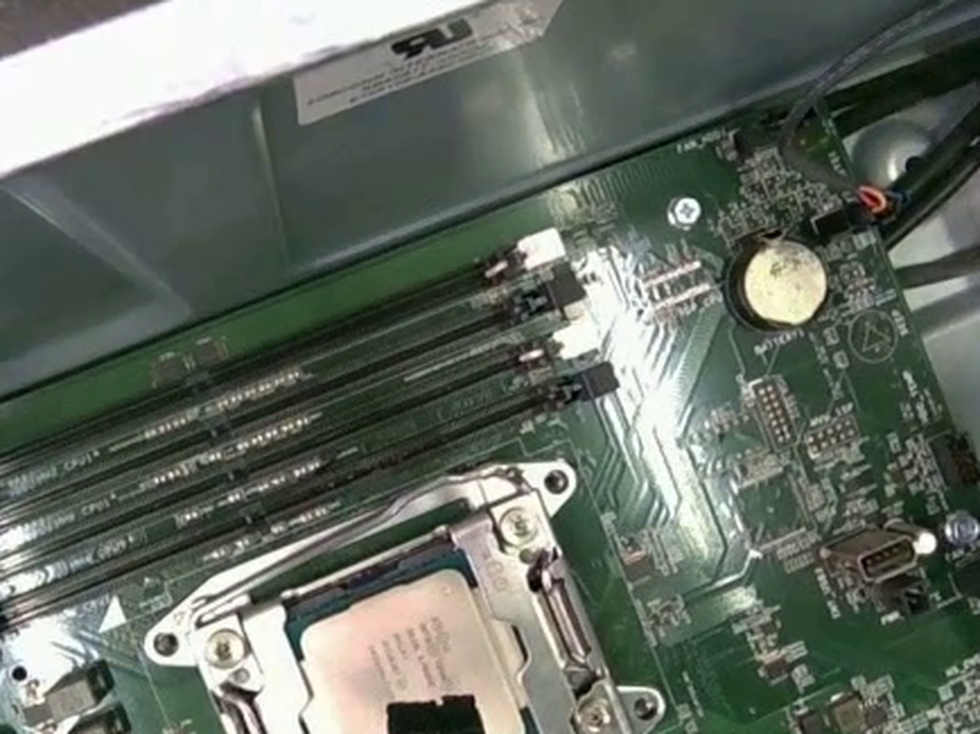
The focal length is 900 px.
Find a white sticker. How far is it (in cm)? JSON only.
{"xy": [416, 57], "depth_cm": 9.4}
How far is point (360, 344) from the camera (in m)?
0.201
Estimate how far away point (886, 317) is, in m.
0.213
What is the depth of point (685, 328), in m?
0.209
